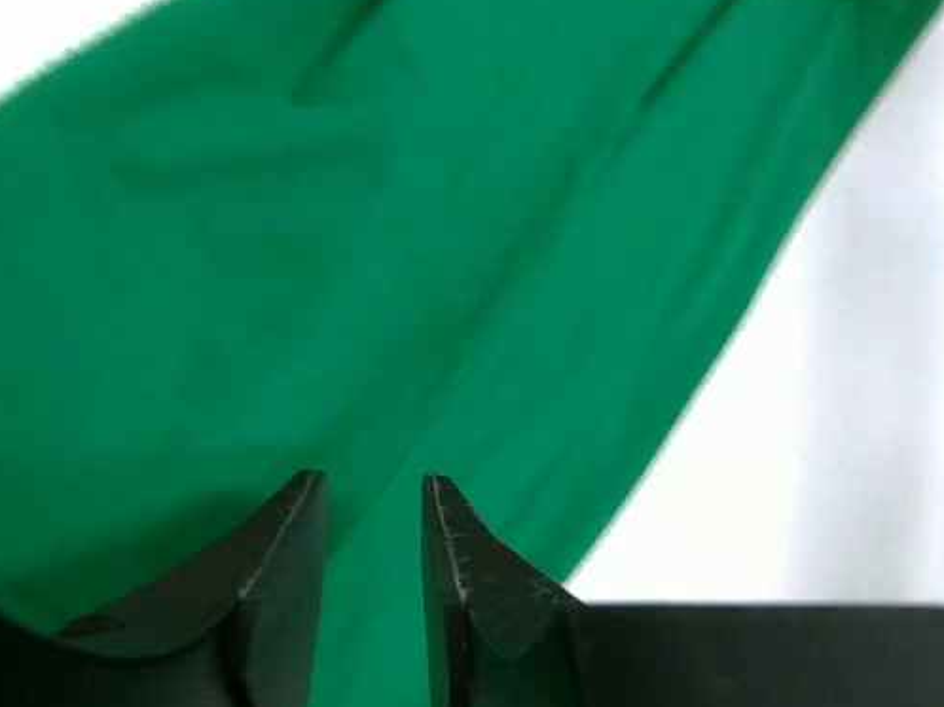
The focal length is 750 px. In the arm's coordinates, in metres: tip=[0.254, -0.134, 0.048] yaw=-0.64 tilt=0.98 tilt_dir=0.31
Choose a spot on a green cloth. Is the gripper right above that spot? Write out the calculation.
Green cloth: pixel (378, 215)
Where the gripper would land: (280, 462)
Offset right in the picture ≈ 0.027 m
Offset up in the picture ≈ 0.059 m
Picture right, in the arm's axes = (cos(yaw), sin(yaw)) = (cos(-0.64), sin(-0.64)) = (0.802, -0.597)
Picture up, in the arm's axes = (-sin(yaw), cos(yaw)) = (0.597, 0.802)
Move = offset right * picture right + offset up * picture up = 0.027 * (0.802, -0.597) + 0.059 * (0.597, 0.802) = (0.057, 0.031) m
Goal = tip + move = (0.254, -0.134) + (0.057, 0.031) = (0.311, -0.103) m
Distance to move = sqrt(0.057^2 + 0.031^2) = 0.065 m
Lined up (within 0.02 m)? 0.065 >= 0.02, so no
